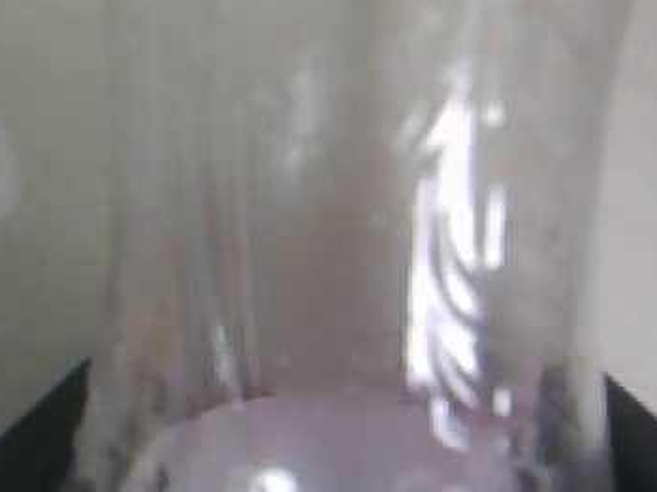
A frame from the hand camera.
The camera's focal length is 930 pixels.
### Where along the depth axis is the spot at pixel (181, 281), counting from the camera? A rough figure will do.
Around 13 centimetres

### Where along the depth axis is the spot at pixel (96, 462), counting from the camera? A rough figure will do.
Around 9 centimetres

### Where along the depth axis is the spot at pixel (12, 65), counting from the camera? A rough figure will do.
Around 12 centimetres

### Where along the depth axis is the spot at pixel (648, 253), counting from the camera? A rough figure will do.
Around 13 centimetres

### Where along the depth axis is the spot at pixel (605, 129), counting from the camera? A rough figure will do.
Around 13 centimetres

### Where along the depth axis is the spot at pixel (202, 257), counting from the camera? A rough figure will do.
Around 13 centimetres

